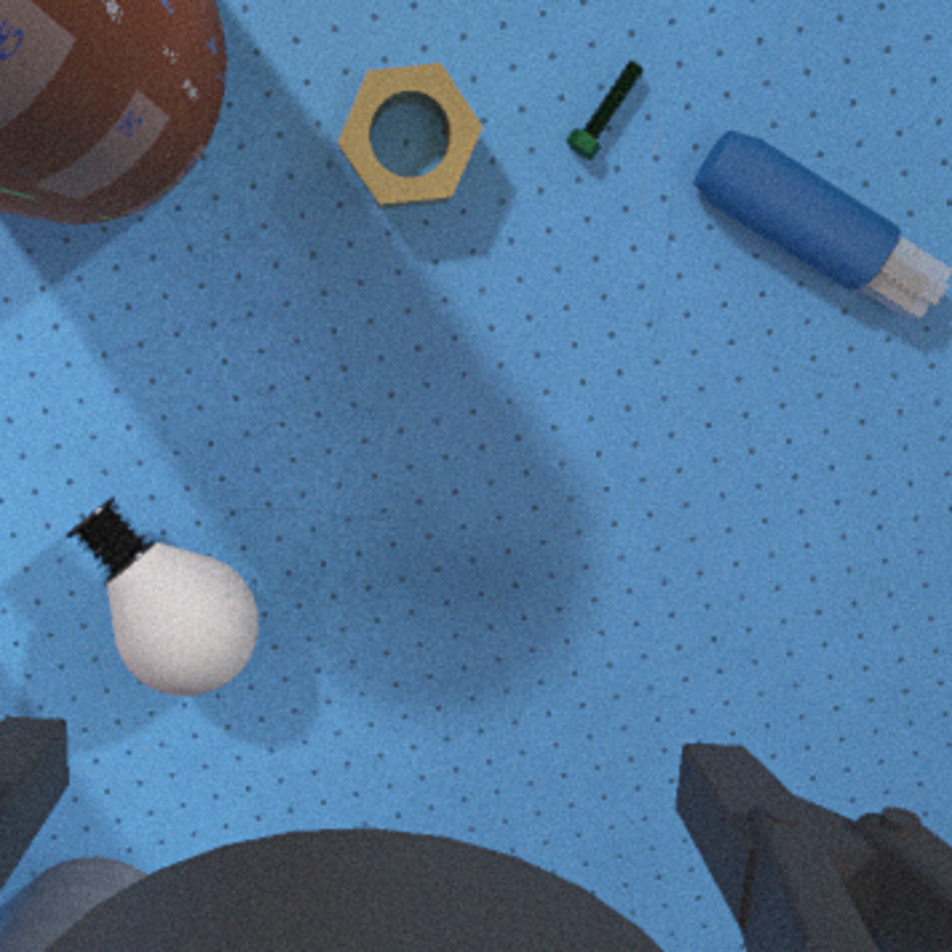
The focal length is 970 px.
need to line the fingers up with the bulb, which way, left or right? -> left
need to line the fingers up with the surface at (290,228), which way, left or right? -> left
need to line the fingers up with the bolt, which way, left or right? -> right
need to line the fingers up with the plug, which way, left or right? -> right
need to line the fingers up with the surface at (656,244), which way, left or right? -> right
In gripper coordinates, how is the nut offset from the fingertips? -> right by 0.9 cm; up by 10.9 cm; forward by 7.5 cm
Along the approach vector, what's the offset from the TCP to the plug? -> approx. 7.4 cm
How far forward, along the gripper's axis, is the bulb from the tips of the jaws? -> approx. 5.5 cm
